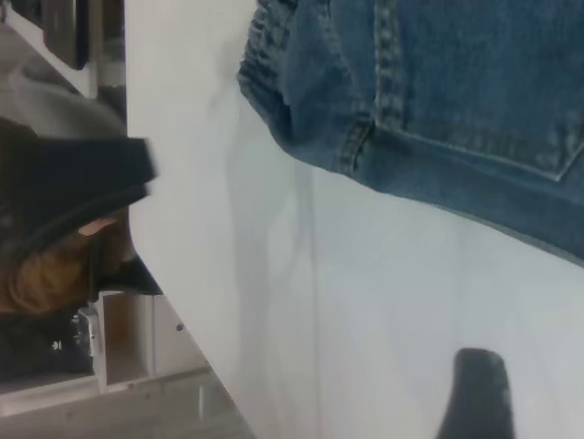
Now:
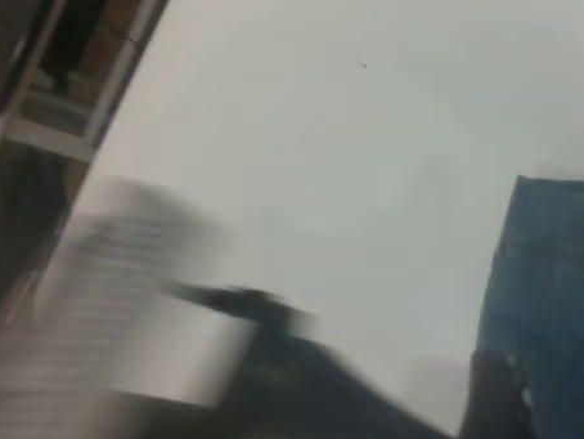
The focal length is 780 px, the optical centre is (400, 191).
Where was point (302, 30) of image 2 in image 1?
out of view
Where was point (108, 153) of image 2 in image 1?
[133, 54]
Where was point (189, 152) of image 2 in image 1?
[186, 14]
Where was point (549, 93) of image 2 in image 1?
out of view
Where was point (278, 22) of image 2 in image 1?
out of view
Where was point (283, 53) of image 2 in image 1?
out of view
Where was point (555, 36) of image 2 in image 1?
out of view
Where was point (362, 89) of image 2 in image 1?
out of view
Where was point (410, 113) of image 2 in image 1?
out of view
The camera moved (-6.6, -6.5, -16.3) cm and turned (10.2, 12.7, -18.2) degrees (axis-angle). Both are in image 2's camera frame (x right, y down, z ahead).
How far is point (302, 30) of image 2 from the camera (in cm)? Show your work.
Same point in image 1: out of view, so can't triangulate
Estimated depth ≈ 69.7 cm
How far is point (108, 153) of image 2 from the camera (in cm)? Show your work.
Same point in image 1: (133, 54)
Lens distortion: small
Without the rotation = (133, 54) rotated by (-10.2, -12.7, 18.2) degrees = (-26, 75)
Disparity in x = -26 − 108 = -134 px
Pixels from centre = -26 − 400 = -426 px
Depth = (focal length × move right − pixels from centre × move ahead) / disparity = (780 × (-6.6) − (-426) × (-16.3)) / (-134) = (-5148 − 6943.8) / (-134) = -12091.8 / (-134) = 90.2 cm
